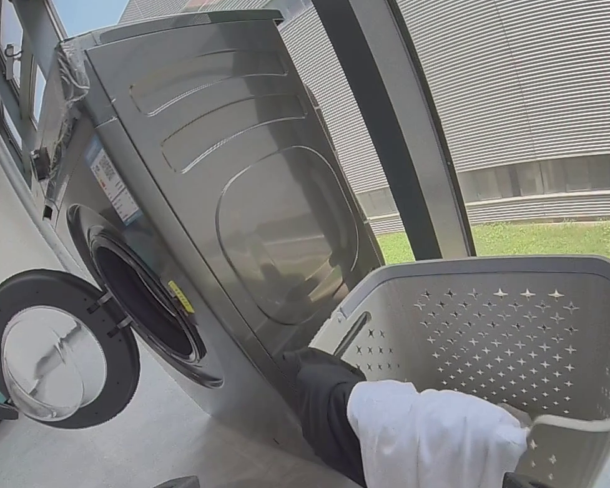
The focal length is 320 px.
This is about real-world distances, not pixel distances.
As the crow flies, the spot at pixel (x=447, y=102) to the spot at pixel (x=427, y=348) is 477 mm.
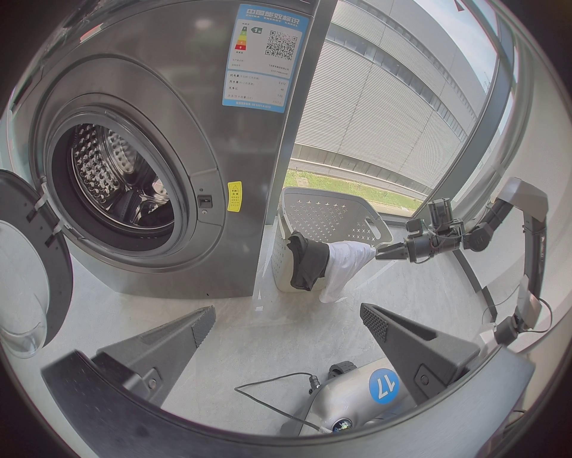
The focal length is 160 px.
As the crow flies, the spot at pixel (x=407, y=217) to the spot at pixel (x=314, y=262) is 1401 mm.
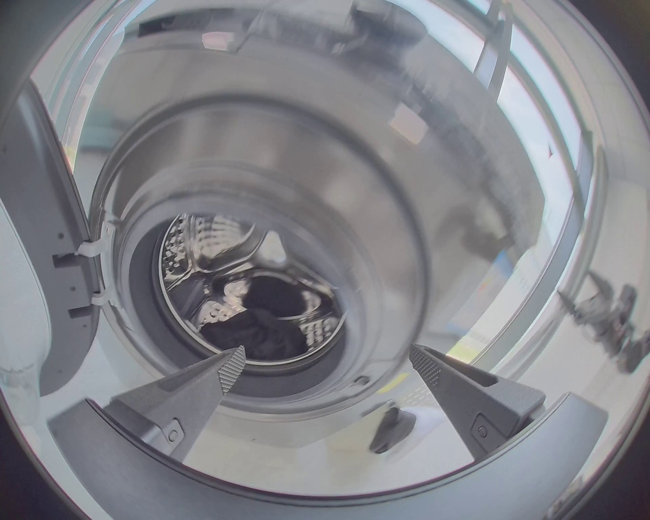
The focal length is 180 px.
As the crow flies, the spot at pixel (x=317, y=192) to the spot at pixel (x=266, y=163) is 41 mm.
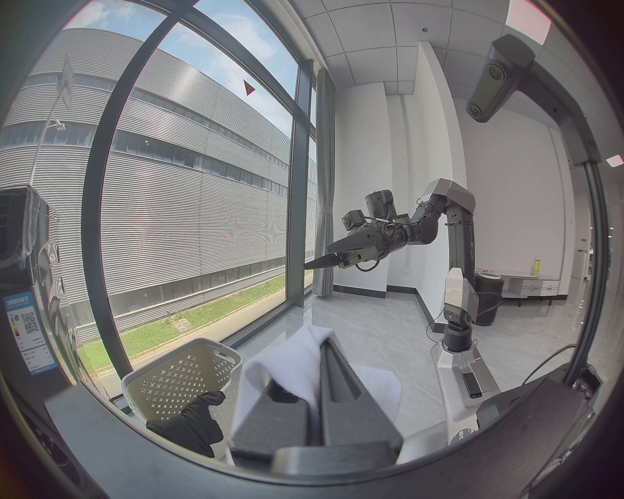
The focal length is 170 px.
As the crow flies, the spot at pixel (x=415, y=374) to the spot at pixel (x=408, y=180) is 1993 mm.
